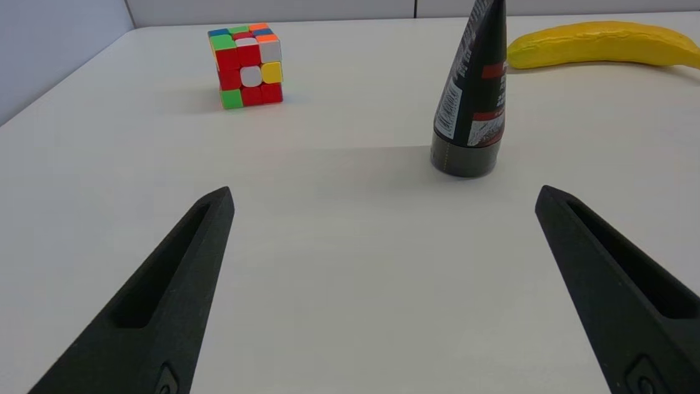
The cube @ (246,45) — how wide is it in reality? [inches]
2.2 inches
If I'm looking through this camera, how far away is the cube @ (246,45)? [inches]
13.4 inches
